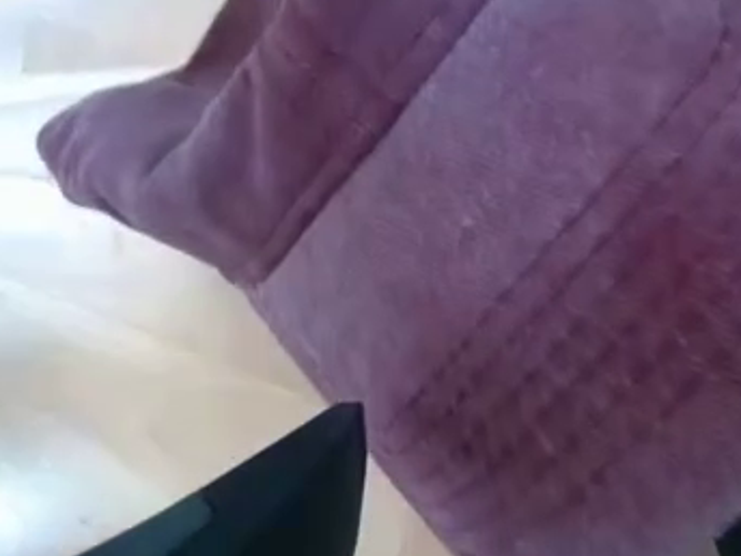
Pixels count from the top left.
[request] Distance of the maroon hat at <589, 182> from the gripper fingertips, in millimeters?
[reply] The straight-line distance between the gripper tips and the maroon hat at <589, 182> is 42 millimeters.
